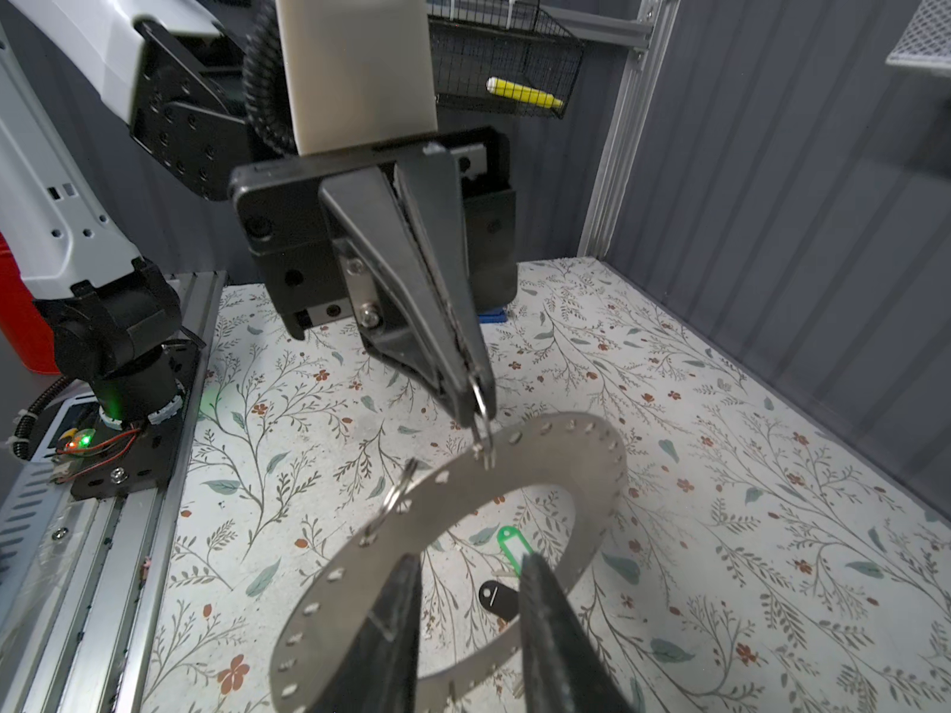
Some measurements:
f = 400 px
- left/right shift for the green tag (centimeters): right: 3.7
- the green tag ahead of fingertips along the approach axis (centimeters): 17.7
